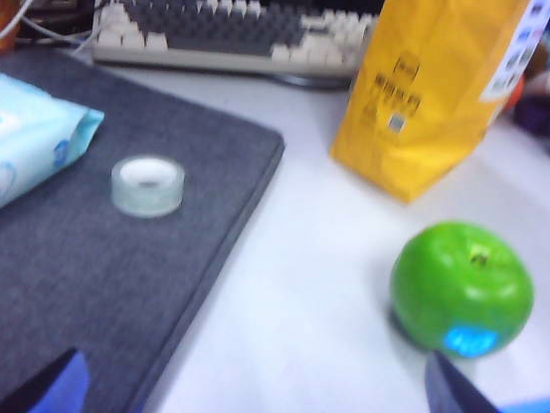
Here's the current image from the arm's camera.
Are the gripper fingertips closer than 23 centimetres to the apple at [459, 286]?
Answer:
yes
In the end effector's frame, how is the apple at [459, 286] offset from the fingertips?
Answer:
9.6 centimetres right / 9.2 centimetres down / 12.2 centimetres forward
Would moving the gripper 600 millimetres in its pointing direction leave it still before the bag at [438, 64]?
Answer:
no
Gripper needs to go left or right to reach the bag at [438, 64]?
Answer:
right
